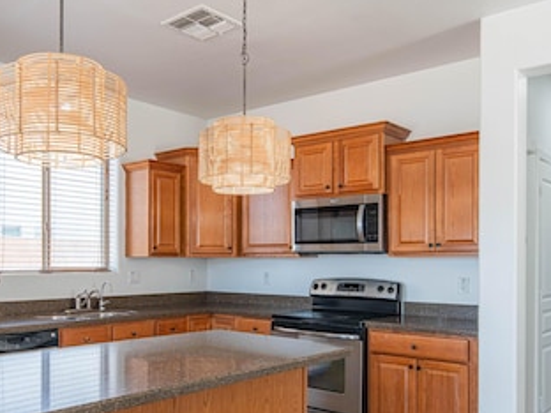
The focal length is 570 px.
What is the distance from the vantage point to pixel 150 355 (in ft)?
8.03

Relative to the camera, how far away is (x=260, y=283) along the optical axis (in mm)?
5440

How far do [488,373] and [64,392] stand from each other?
261cm

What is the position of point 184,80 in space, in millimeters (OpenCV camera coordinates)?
(-741, -1003, 4641)

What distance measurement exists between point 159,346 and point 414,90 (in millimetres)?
2996

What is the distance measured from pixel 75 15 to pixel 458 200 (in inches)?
107

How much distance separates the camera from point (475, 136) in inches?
156

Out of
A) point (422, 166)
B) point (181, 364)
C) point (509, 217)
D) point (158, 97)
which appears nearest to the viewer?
point (181, 364)

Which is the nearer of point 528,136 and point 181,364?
point 181,364

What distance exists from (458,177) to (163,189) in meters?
2.45

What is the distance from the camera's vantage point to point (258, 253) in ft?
16.5

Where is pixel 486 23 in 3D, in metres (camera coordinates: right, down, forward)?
(1.23, -1.07, 3.64)

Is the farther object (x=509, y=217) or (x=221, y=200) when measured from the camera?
(x=221, y=200)

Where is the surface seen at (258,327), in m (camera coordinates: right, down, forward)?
(-0.14, 0.98, 4.58)

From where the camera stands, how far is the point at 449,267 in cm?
439

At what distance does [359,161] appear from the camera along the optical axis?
4.42 meters

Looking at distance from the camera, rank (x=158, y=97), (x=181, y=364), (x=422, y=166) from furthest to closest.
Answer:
(x=158, y=97), (x=422, y=166), (x=181, y=364)

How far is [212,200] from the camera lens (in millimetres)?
5142

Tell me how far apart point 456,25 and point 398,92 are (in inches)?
40.6

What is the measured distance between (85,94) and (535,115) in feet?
10.6

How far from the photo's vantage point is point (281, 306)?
522 centimetres

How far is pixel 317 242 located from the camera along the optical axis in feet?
15.2
